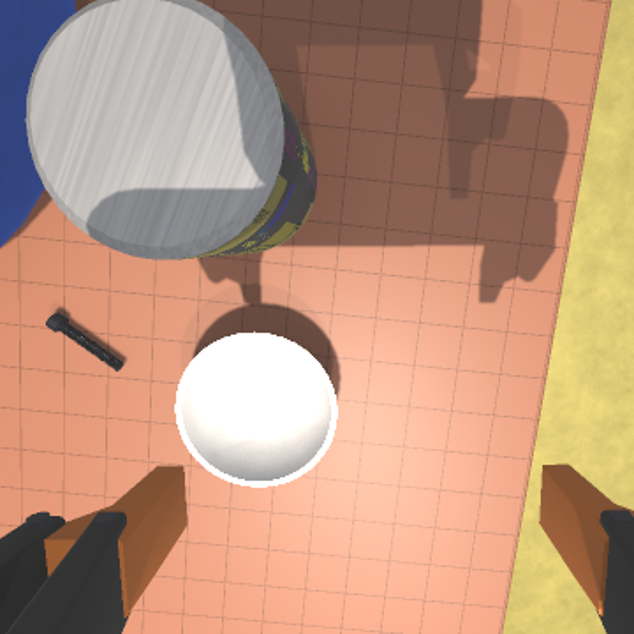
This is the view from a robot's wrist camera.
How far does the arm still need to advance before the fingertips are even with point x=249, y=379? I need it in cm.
11.6

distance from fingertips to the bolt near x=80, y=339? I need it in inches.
7.4

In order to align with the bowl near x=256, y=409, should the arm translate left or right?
left

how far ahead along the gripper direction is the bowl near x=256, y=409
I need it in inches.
4.6

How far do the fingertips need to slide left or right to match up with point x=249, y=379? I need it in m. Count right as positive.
-0.061

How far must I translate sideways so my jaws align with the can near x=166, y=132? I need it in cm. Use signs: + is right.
-5.5

